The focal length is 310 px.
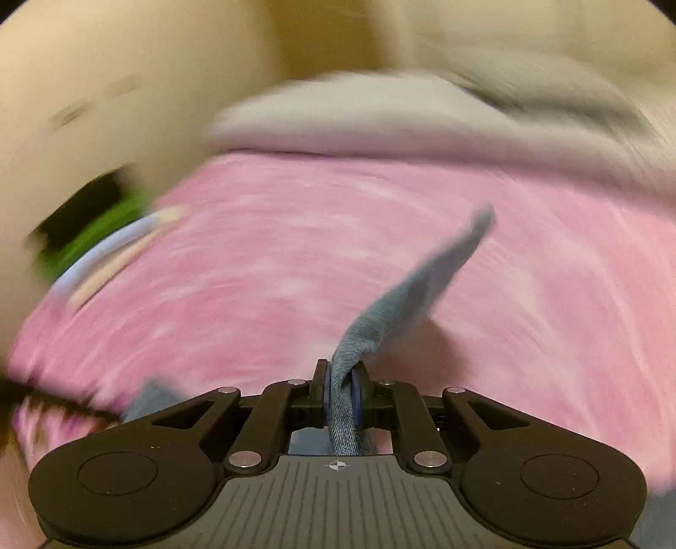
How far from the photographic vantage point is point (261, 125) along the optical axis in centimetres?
67.5

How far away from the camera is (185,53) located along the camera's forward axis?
51.97 inches

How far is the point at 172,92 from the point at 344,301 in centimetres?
180.7

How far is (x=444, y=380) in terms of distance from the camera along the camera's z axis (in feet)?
0.790

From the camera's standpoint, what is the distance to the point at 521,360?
23.1cm

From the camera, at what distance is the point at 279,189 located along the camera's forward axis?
0.570 meters

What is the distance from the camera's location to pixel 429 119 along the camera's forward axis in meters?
0.479

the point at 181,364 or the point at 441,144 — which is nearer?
the point at 181,364

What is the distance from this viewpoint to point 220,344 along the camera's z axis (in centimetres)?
32.5

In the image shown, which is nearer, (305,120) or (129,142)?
(305,120)

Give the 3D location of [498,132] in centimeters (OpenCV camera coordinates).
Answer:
(27.2, -25.9, 42.3)

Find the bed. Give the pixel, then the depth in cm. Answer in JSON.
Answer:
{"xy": [295, 254], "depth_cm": 40.9}

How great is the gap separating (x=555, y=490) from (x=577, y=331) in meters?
0.271

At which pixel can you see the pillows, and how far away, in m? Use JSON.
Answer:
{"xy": [360, 123], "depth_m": 0.547}

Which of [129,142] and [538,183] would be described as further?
[129,142]

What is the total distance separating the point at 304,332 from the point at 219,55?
6.897 ft

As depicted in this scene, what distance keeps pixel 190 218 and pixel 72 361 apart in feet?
1.212

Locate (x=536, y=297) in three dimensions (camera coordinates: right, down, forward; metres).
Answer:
(0.204, 0.009, 0.270)

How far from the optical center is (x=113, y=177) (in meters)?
0.488
